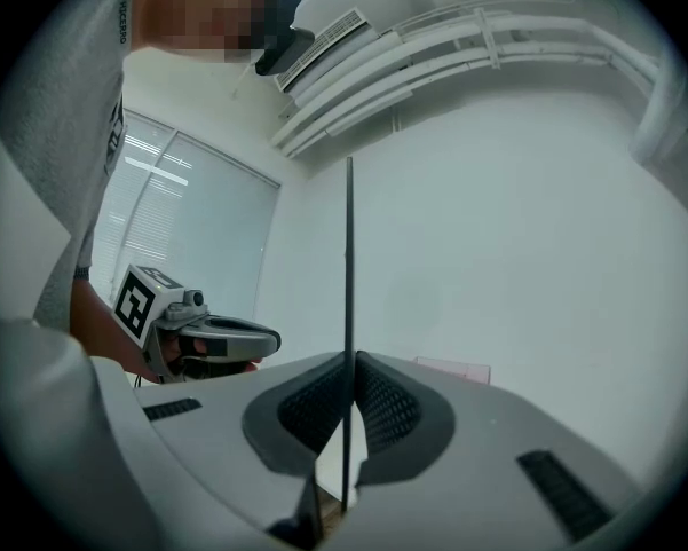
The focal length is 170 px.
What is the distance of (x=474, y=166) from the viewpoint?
0.68 m

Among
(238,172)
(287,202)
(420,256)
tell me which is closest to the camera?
(420,256)

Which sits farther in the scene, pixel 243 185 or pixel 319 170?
pixel 319 170

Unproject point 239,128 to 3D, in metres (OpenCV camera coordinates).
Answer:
(-0.940, -1.282, 1.119)

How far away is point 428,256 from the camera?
2.623 feet

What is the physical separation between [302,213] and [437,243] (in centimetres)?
127.1

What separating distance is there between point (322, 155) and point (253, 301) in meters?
1.63

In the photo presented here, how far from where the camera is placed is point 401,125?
1.04 m

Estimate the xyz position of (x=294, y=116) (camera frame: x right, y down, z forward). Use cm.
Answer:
(-41.8, -129.2, 108.1)

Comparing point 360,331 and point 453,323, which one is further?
point 360,331

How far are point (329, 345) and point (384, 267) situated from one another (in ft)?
2.03

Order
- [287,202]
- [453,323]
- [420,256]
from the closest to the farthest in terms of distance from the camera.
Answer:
1. [453,323]
2. [420,256]
3. [287,202]

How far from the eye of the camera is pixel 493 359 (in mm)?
530

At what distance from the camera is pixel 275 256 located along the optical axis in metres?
1.46

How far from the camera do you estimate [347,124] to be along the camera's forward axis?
113.1 centimetres

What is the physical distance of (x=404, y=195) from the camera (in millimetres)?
940

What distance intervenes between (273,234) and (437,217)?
1.28m

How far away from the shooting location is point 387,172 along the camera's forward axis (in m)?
1.05

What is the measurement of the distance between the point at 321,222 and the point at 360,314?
822 millimetres

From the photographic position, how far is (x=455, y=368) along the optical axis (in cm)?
59.7

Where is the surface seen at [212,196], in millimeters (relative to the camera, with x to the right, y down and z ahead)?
(-994, -582, 1058)

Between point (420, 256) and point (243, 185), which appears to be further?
point (243, 185)

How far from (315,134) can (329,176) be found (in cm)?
40.2
